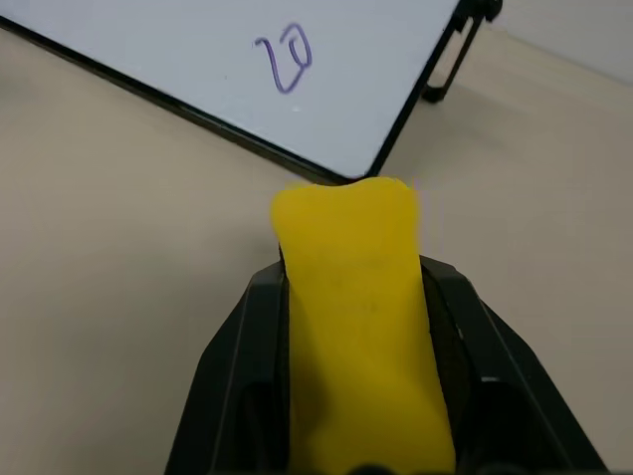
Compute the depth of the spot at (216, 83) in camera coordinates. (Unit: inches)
8.2in
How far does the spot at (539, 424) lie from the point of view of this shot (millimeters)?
58mm
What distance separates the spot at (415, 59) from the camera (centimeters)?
20.0cm
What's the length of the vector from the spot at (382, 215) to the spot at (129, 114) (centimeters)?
17.9cm
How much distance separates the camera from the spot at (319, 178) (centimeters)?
20.1cm
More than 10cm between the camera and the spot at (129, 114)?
yep
